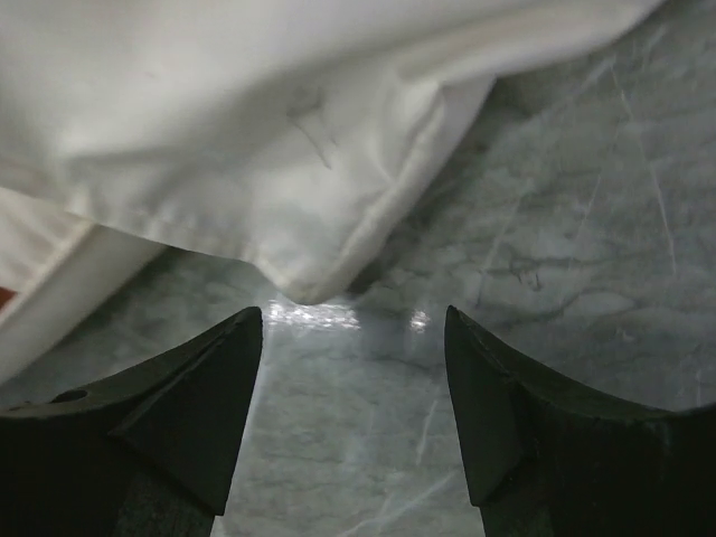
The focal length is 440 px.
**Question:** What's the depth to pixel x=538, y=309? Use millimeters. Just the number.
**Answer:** 152

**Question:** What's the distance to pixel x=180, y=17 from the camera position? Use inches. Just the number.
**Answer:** 3.9

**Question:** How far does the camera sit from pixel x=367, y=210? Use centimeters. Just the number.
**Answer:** 14.0

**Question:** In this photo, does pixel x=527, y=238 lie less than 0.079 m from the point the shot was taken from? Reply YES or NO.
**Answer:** NO

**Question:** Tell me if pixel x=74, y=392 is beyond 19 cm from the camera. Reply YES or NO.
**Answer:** NO

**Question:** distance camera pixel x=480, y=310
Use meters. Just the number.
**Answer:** 0.159

